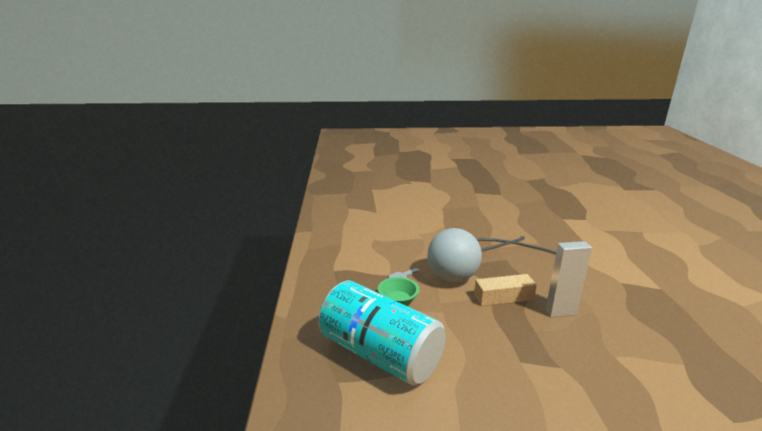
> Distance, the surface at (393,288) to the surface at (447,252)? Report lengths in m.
0.082
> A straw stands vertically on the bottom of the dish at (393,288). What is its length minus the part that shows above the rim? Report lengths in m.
0.014
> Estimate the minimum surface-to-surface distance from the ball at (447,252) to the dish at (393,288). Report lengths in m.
0.033
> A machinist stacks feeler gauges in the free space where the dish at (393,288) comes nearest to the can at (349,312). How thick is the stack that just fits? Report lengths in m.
0.031
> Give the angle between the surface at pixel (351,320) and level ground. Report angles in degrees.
52
